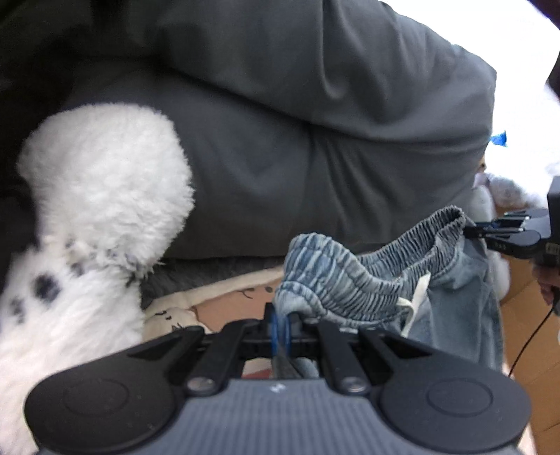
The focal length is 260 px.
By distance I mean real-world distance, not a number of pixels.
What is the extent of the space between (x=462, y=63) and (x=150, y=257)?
516 millimetres

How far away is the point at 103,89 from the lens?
0.13 metres

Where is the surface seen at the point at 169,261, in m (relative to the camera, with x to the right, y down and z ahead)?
(-0.135, 0.019, 0.299)

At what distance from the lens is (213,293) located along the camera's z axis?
29.8cm

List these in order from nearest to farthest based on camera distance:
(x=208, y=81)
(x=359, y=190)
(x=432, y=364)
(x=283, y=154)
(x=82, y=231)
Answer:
(x=432, y=364) → (x=82, y=231) → (x=208, y=81) → (x=283, y=154) → (x=359, y=190)

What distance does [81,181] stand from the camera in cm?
9.7

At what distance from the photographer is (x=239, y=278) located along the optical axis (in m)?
0.33

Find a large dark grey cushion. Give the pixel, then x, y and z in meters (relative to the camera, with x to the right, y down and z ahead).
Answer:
(298, 122), at (0.021, -0.129, 0.246)

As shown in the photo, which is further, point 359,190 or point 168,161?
point 359,190

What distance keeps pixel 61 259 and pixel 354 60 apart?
0.901ft

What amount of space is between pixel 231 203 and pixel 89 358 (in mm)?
189

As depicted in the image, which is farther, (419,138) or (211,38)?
(419,138)

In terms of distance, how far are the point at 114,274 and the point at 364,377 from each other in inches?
4.61

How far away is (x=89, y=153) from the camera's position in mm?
105

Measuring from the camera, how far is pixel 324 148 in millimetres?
276

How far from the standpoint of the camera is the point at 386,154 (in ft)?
0.98

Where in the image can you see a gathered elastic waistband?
(349, 275)

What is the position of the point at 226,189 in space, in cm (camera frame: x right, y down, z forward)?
(-4.8, -5.3, 23.2)

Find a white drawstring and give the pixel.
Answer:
(417,298)

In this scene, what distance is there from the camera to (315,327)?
0.326 feet
